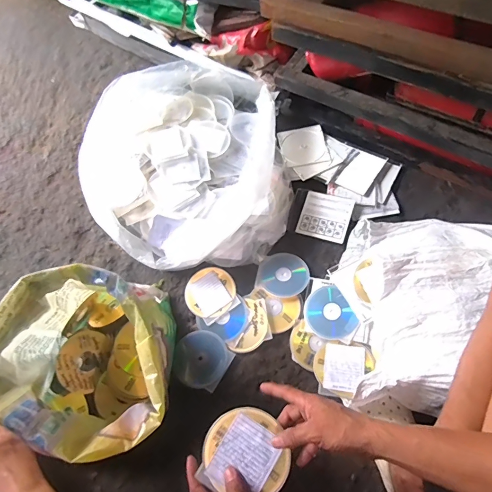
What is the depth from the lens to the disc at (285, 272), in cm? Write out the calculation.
Edges: (256, 275), (310, 275)
Real size across the line of sight: about 12.8 cm
Size in the image = 310 - 256 = 54 px
Focal length: about 360 px
Depth = focal length * real size / size in the image = 360 * 12.8 / 54 = 85.3 cm
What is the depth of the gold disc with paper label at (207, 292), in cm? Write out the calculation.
Edges: (184, 293), (236, 293)
Real size across the line of sight: about 12.5 cm
Size in the image = 236 - 184 = 52 px
Depth = focal length * real size / size in the image = 360 * 12.5 / 52 = 86.5 cm
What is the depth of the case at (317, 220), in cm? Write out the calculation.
Edges: (292, 208), (349, 223)
Real size across the line of sight: about 15.2 cm
Size in the image = sqrt((349 - 292)^2 + (223 - 208)^2) = 59 px
Depth = focal length * real size / size in the image = 360 * 15.2 / 59 = 92.7 cm
